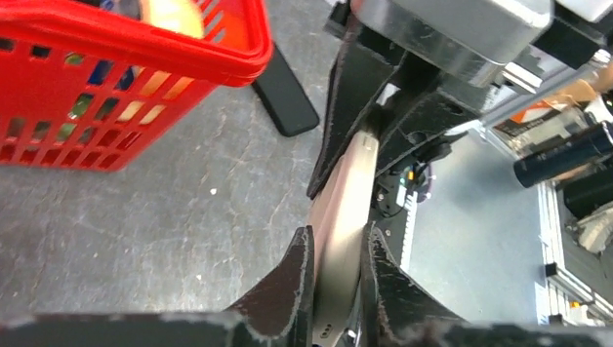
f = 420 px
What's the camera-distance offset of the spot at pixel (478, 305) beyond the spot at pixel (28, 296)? 309 millimeters
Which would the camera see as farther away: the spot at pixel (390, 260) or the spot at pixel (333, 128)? The spot at pixel (333, 128)
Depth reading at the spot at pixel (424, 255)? 641 millimeters
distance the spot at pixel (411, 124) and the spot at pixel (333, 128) 39 millimeters
